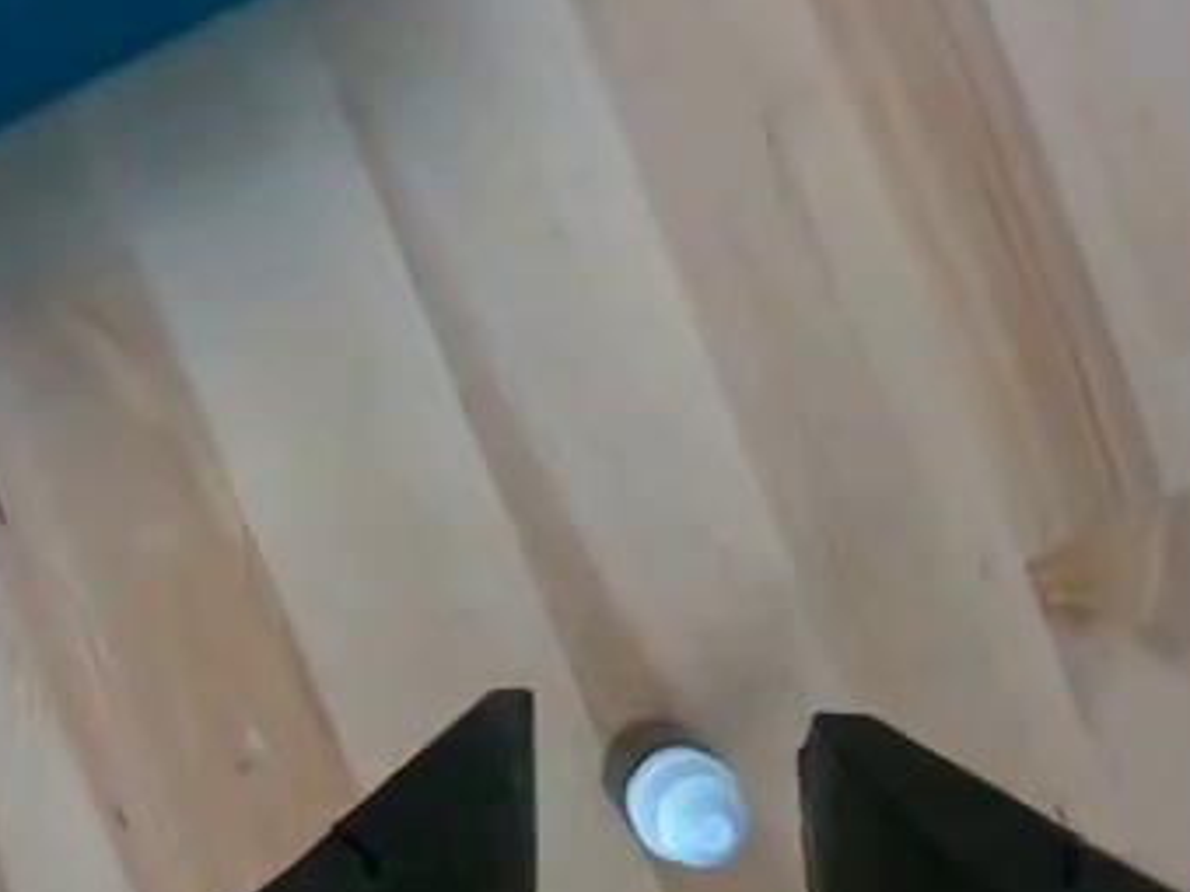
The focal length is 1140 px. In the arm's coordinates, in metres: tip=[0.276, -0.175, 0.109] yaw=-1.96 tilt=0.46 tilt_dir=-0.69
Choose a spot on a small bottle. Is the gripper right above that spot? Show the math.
Small bottle: pixel (677, 788)
Where the gripper would land: (559, 701)
Gap right in the image ≈ 0.013 m
Gap up in the image ≈ -0.012 m
Image right, in the arm's axes = (cos(yaw), sin(yaw)) = (cos(-1.96), sin(-1.96)) = (-0.379, -0.925)
Image up, in the arm's axes = (-sin(yaw), cos(yaw)) = (0.925, -0.379)
Move = gap right × image right + gap up × image up = 0.013 × (-0.379, -0.925) + (-0.012) × (0.925, -0.379) = (-0.016, -0.007) m
Goal = tip + move = (0.276, -0.175) + (-0.016, -0.007) = (0.260, -0.182) m
Distance to move = √((-0.016)² + (-0.007)²) = 0.017 m
Lined up (within 0.02 m)? 0.017 < 0.02, so yes
